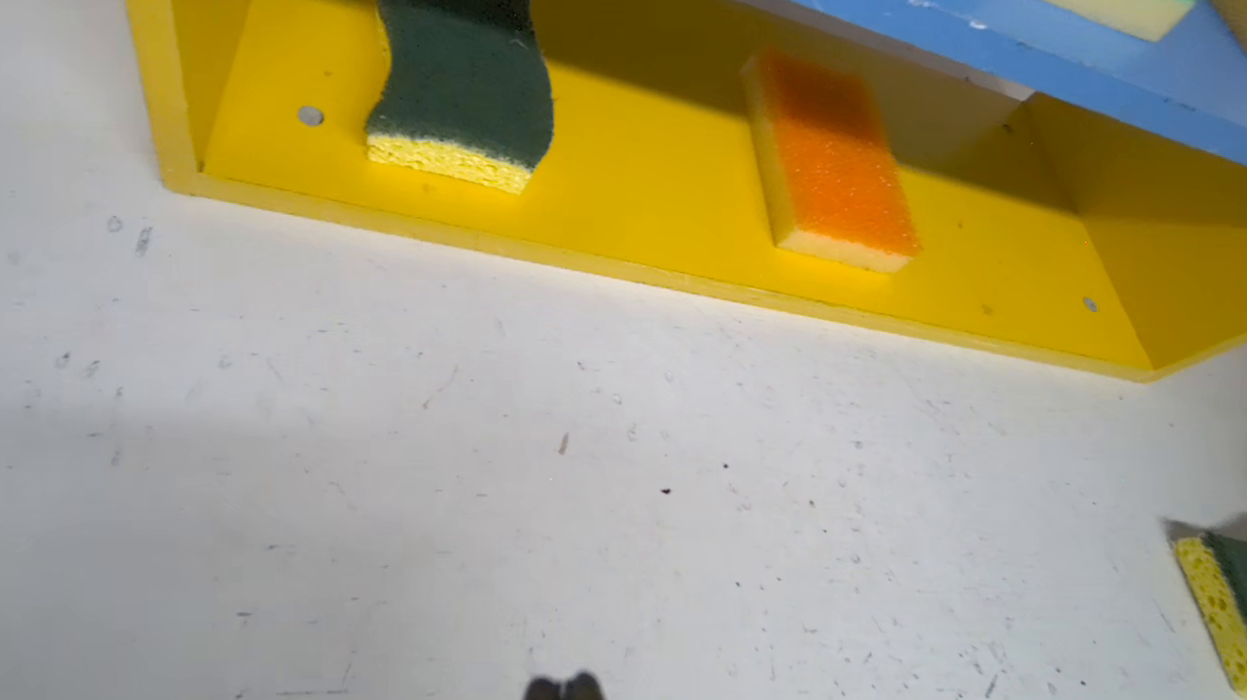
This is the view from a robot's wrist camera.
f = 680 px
[request] How long is the orange-topped sponge located at (831, 176) in actual size? (Unit: cm)
[reply] 11.2 cm
[request] Tell me which of the wavy dark green sponge located at (466, 109) and the orange-topped sponge located at (831, 176) sits nearer to the lens.
[reply] the wavy dark green sponge
